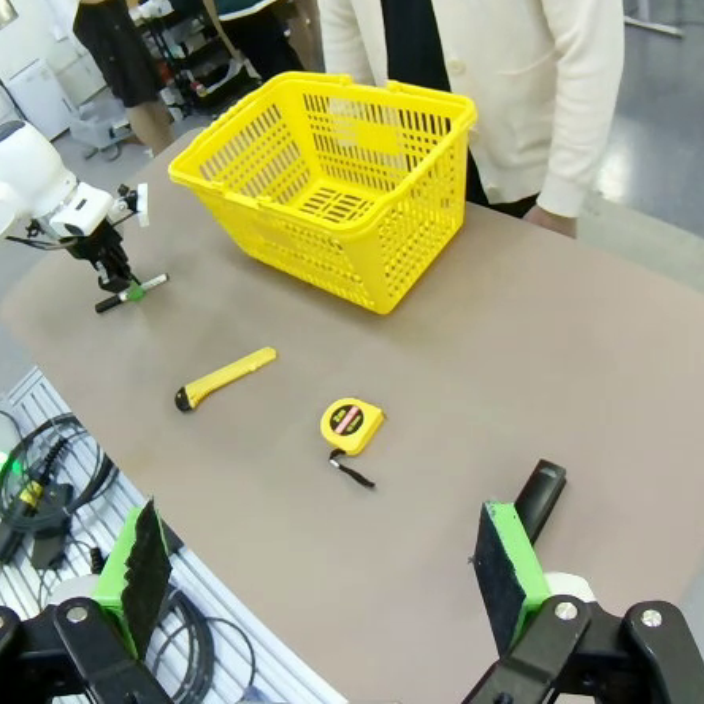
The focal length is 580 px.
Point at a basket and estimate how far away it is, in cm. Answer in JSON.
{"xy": [333, 176], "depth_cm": 90.6}
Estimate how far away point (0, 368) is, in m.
2.414
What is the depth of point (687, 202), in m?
1.789
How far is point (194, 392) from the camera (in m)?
0.726
